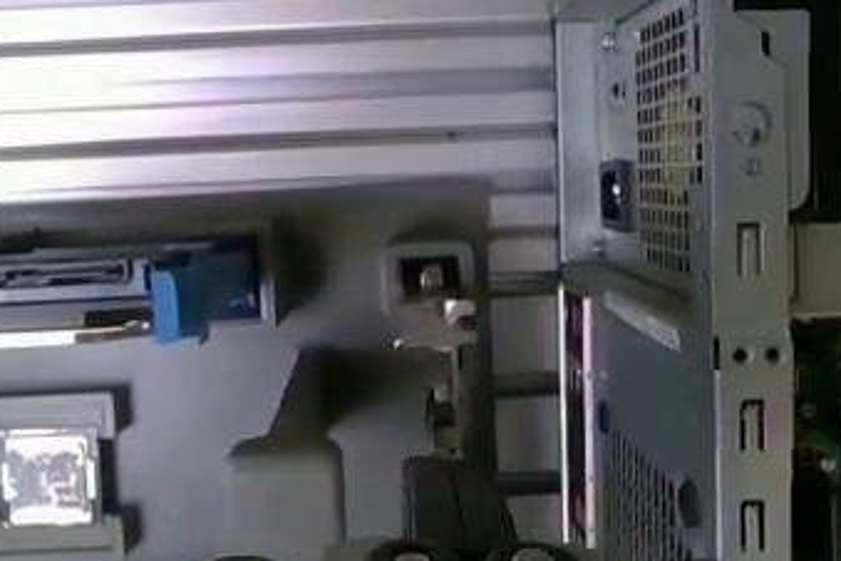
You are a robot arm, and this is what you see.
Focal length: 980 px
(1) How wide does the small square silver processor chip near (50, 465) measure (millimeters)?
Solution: 36 mm
